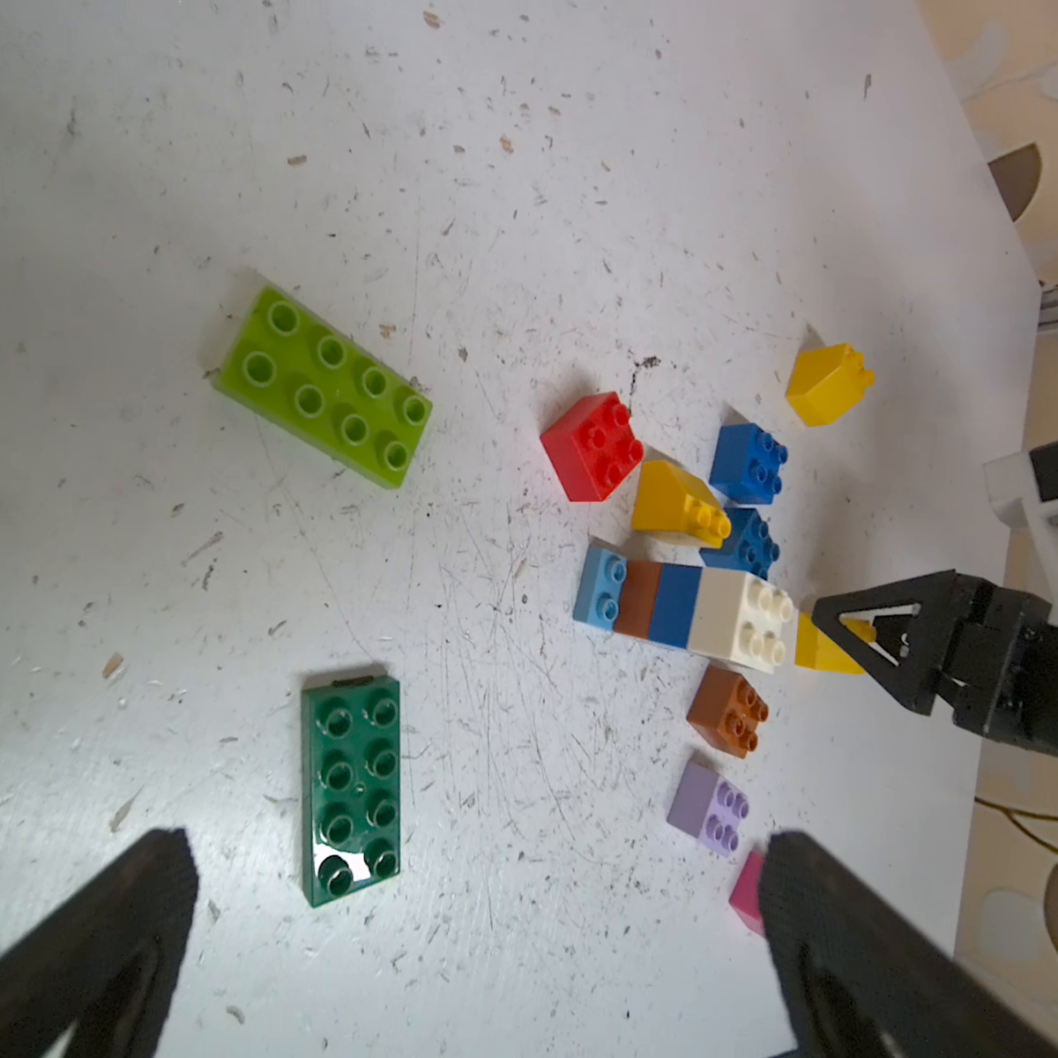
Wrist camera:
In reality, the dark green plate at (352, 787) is 33 mm wide.
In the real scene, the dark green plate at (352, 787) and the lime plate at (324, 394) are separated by 118 mm, point to point.
